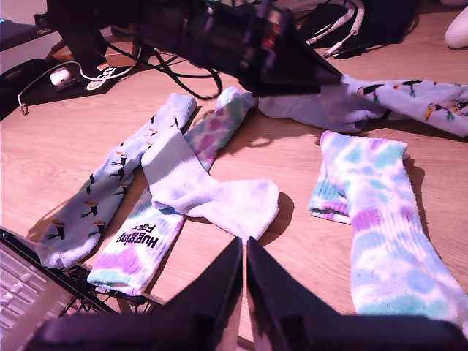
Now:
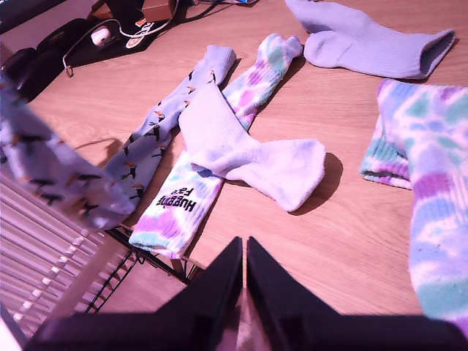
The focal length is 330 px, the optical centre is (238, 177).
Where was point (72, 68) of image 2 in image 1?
[27, 106]
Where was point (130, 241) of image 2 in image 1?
[89, 279]
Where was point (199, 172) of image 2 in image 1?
[162, 210]
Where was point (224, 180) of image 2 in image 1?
[185, 218]
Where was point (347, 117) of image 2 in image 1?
[296, 162]
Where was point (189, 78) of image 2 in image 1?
[152, 121]
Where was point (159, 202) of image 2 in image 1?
[119, 239]
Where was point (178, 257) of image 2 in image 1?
[139, 293]
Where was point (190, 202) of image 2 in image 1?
[152, 238]
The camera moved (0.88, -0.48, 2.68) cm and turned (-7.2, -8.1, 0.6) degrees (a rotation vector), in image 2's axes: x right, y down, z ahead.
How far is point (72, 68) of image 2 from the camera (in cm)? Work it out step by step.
In image 1: (27, 106)
Lens distortion: small
Without the rotation = (27, 106) rotated by (7.2, 8.1, -0.6) degrees = (81, 70)
Shift in x = 81 − 72 = 9 px, too small to triangulate
Depth ≈ 79.6 cm
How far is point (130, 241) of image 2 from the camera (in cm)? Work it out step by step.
In image 1: (89, 279)
Lens distortion: small
Without the rotation = (89, 279) rotated by (7.2, 8.1, -0.6) degrees = (146, 232)
Shift in x = 146 − 130 = 16 px
Pixels from centre = 146 − 238 = -92 px
Depth = (focal length × move right − pixels from centre × move ahead) / shift = (330 × 0.88 − (-92) × 2.68) / 16 = (290.4 − (-246.56)) / 16 = 536.96 / 16 = 33.6 cm
